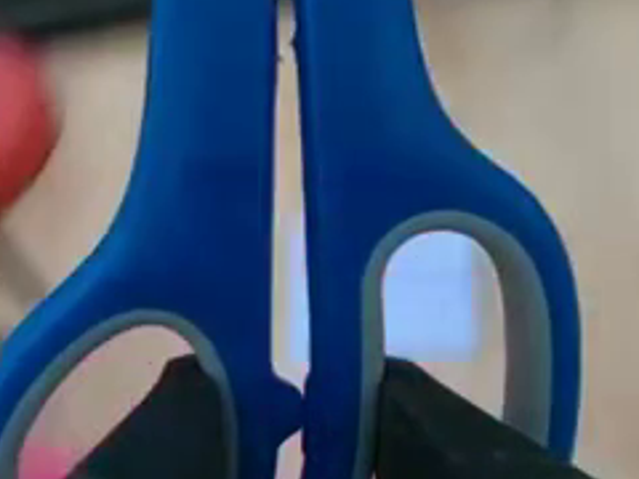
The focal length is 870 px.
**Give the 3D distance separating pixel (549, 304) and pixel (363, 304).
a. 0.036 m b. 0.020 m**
b

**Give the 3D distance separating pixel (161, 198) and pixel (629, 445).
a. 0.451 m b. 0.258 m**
b

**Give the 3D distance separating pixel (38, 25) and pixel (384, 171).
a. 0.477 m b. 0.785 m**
a

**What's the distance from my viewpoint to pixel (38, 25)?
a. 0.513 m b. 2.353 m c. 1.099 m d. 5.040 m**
a

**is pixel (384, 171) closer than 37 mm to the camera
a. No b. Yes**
a

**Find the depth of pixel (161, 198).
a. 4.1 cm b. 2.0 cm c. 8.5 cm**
c

